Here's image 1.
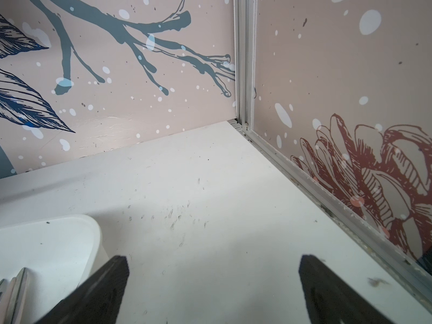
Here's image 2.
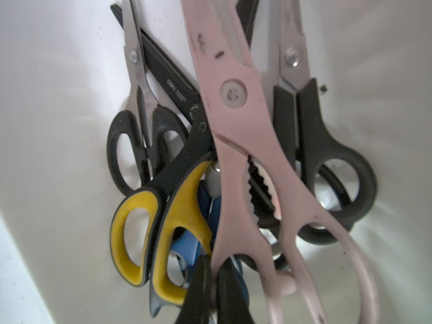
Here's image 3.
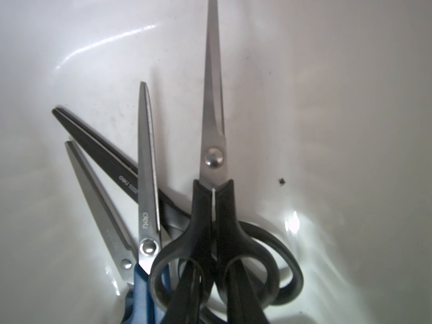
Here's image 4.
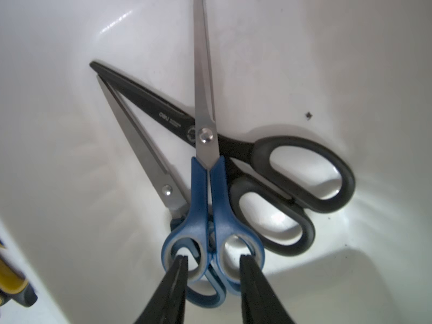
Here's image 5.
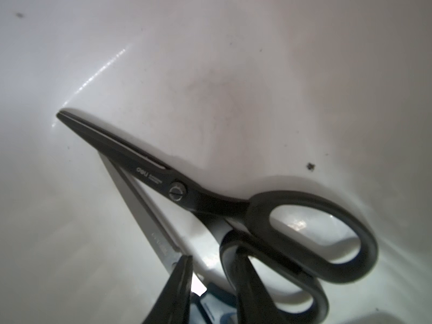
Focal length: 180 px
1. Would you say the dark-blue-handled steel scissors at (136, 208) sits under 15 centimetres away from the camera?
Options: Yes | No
Yes
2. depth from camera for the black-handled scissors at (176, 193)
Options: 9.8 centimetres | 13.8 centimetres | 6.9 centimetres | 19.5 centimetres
9.8 centimetres
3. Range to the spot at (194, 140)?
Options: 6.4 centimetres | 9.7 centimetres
9.7 centimetres
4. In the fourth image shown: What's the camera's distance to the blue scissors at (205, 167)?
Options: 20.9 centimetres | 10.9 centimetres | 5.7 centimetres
10.9 centimetres
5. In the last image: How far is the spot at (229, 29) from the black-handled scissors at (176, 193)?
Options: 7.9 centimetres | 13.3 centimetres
7.9 centimetres
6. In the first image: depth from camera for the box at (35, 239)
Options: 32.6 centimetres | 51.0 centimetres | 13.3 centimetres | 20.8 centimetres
20.8 centimetres
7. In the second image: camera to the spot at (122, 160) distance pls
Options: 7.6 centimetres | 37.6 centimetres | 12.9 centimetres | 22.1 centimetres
12.9 centimetres
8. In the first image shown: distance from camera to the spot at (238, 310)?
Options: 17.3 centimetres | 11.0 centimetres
17.3 centimetres
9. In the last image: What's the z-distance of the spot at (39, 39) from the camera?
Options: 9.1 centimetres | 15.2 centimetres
9.1 centimetres
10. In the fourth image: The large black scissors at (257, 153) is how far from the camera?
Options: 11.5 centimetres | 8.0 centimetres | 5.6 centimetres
11.5 centimetres
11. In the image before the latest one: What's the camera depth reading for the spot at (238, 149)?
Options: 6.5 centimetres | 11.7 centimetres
11.7 centimetres
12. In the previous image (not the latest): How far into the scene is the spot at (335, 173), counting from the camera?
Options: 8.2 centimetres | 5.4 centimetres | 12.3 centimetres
12.3 centimetres
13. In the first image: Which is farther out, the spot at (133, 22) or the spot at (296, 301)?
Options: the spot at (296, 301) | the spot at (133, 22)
the spot at (133, 22)
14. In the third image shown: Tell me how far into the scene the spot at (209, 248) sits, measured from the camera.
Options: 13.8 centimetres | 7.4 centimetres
7.4 centimetres
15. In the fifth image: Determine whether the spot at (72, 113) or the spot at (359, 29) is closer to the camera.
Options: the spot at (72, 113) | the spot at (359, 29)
the spot at (359, 29)
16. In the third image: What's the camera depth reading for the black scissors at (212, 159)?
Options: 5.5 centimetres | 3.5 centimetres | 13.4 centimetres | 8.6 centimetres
8.6 centimetres
